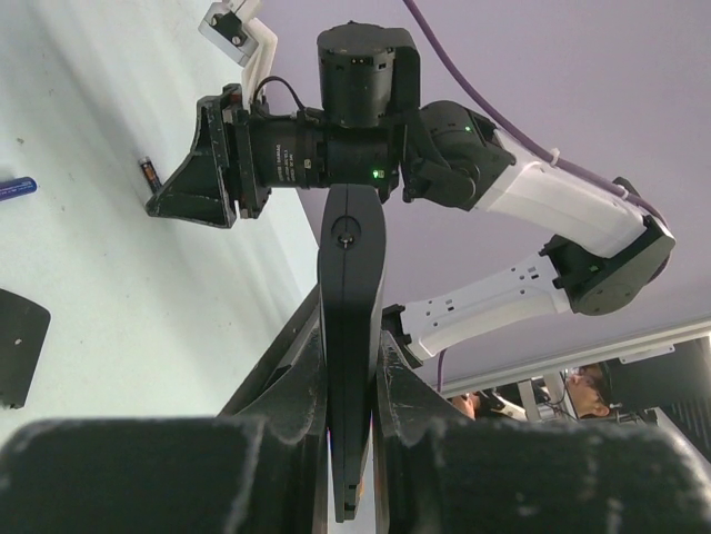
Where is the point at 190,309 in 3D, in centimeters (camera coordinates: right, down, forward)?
(-15.3, 3.5, 39.1)

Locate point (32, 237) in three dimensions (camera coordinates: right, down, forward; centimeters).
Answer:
(-20.0, -2.0, 26.3)

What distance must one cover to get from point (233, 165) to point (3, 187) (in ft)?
0.475

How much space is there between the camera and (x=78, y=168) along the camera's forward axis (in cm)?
31.4

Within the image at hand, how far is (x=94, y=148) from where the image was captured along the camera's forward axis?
1.102 ft

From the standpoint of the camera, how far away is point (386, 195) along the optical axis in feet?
1.158

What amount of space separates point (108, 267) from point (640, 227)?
0.462m

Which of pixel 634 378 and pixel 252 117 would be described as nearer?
pixel 252 117

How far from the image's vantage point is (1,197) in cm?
24.4

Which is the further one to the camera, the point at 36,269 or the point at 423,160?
the point at 423,160

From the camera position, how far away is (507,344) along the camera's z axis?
89.8cm

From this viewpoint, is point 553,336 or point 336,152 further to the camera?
point 553,336

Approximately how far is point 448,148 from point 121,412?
0.297 m

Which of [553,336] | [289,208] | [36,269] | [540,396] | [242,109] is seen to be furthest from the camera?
[540,396]

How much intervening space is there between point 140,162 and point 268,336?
0.236 meters

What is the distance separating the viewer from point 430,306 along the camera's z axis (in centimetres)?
54.7

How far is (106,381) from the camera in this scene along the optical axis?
28.3cm

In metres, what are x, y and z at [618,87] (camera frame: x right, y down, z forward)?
(0.429, -0.303, 0.712)

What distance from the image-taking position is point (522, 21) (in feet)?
2.310

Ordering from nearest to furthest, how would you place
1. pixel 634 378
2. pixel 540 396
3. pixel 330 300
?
pixel 330 300 → pixel 634 378 → pixel 540 396

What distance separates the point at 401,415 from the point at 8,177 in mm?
296

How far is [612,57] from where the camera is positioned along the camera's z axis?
2.294 feet

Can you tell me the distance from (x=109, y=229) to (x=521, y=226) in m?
0.698
